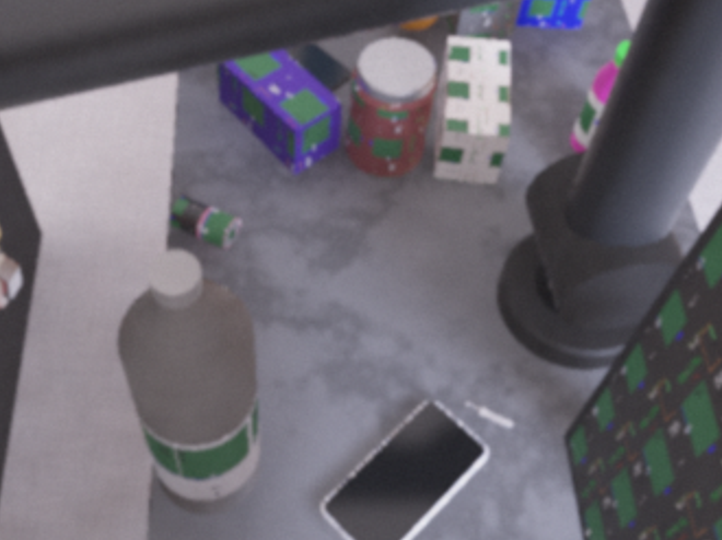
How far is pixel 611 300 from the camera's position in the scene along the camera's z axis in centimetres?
76.6

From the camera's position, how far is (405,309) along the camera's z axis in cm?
87.2

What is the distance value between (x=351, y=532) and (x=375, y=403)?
4.63 inches

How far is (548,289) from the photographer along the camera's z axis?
830 mm

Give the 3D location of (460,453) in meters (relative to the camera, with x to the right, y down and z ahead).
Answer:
(0.082, 0.154, 0.794)

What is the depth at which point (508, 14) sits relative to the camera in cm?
104.3

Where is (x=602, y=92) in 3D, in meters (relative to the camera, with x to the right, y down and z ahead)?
(0.234, -0.173, 0.910)

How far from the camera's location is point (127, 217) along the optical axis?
1674mm

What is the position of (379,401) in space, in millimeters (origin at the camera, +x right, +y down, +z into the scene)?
(15, 115, 822)

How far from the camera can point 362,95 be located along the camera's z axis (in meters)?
0.863

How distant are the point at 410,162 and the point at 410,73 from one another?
110 mm

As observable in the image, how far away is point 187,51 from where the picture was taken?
48.4 centimetres

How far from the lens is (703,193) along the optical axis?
70.88 inches

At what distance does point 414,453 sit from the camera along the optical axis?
790 mm
